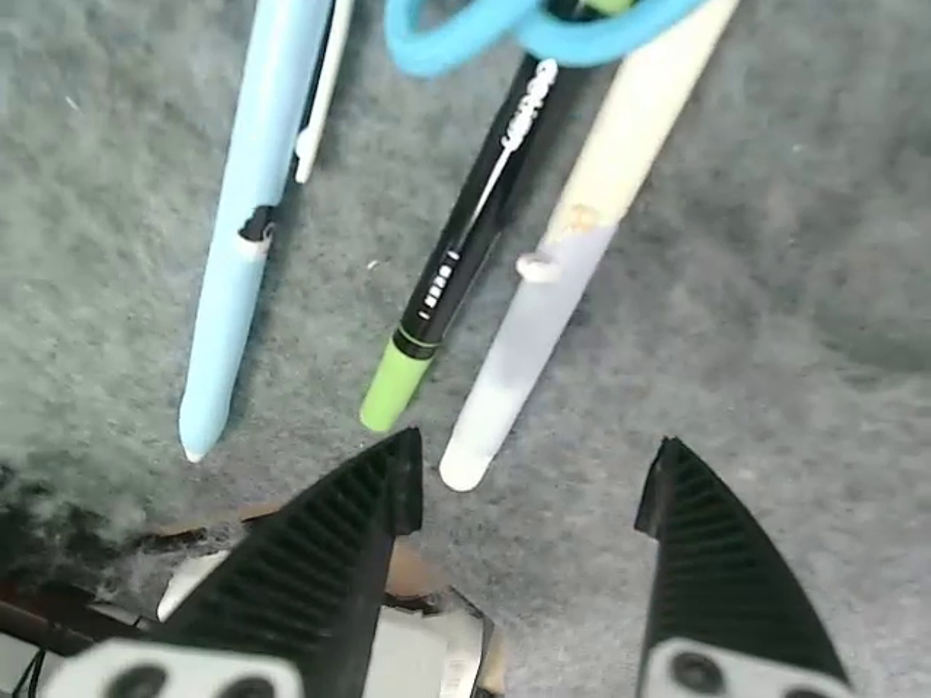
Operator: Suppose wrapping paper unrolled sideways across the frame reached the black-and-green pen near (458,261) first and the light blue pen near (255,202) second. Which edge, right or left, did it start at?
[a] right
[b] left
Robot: [a] right
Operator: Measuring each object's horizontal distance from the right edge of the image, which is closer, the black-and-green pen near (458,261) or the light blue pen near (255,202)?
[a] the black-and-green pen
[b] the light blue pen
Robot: [a] the black-and-green pen
